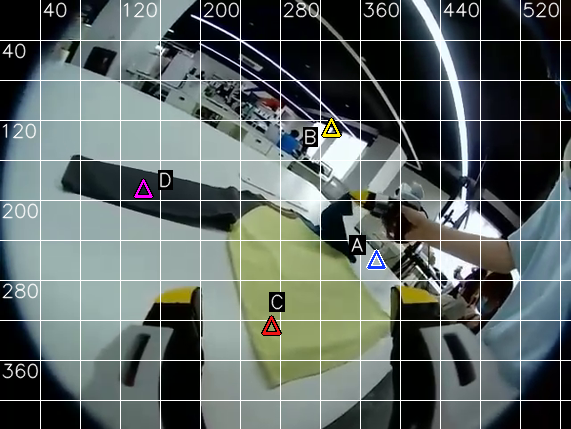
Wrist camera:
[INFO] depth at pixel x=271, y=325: 18.3 cm.
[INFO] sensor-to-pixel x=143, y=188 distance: 21.2 cm.
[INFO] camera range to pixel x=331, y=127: 539.9 cm.
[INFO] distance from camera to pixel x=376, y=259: 76.3 cm.
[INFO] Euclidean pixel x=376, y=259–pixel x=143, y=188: 84.5 cm.
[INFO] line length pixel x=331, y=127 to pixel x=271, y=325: 599.3 cm.
